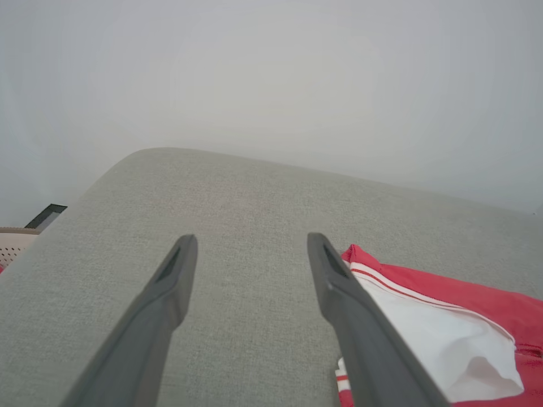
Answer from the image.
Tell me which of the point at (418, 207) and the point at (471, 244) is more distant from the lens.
the point at (418, 207)
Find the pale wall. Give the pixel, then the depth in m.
(258, 68), 0.561 meters
